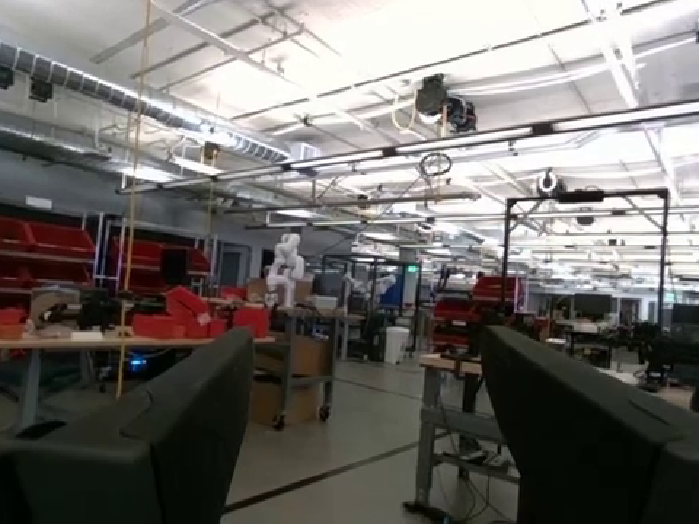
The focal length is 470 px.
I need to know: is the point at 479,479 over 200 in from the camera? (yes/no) No.
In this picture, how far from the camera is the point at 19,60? 311.8 cm.
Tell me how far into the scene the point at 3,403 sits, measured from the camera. 306.2 cm.
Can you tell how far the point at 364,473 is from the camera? 266.5 cm.
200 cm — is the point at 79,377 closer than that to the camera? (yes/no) No.
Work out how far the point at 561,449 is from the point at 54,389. 330.1 cm.
